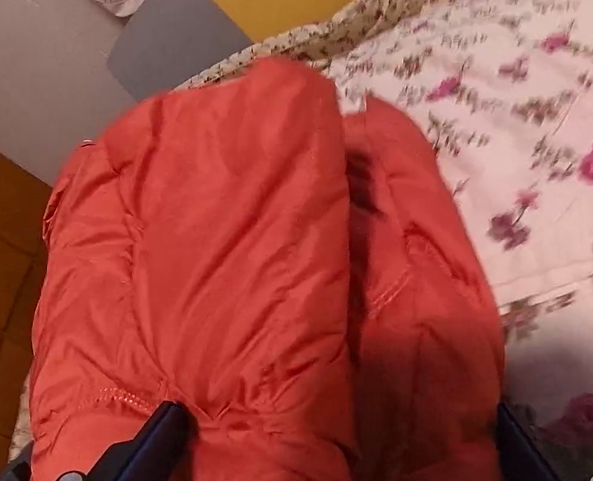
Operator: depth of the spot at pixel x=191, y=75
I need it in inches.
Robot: 35.4in
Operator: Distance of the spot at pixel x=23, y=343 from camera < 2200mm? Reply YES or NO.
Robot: YES
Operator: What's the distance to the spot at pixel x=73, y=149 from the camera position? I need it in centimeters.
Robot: 145.6cm
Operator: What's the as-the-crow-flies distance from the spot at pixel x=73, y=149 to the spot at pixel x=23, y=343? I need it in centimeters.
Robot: 88.3cm
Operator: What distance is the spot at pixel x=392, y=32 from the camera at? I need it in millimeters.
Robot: 522mm
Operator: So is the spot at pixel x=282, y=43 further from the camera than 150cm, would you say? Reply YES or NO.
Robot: NO
